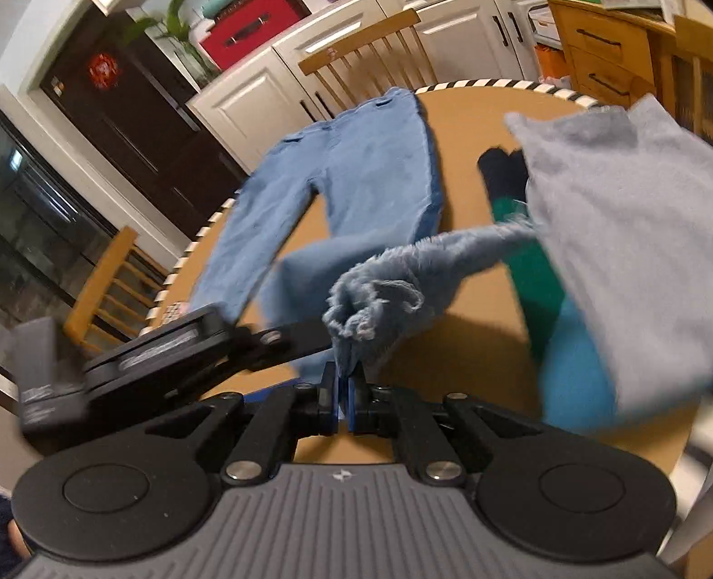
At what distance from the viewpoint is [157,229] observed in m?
2.048

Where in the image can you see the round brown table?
(483, 331)

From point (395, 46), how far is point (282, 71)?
46.9 centimetres

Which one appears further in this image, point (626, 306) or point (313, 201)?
point (313, 201)

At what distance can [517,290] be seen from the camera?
179 millimetres

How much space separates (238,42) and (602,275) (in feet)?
4.944

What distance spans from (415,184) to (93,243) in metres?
2.467

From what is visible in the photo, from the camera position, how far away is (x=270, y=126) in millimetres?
1297

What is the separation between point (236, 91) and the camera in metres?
1.158

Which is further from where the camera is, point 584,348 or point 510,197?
point 510,197

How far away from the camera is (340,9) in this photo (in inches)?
38.88

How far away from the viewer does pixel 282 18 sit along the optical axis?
101.2cm

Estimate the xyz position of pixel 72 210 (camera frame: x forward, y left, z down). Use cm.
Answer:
(167.4, 197.9, -56.9)

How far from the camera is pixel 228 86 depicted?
44.80 inches

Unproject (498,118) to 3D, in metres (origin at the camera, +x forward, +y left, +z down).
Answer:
(0.341, -0.173, -0.206)

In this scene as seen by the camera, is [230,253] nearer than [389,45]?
Yes

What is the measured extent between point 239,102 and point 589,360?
58.10 inches

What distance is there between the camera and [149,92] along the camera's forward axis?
1.452 metres

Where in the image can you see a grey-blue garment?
(628, 249)
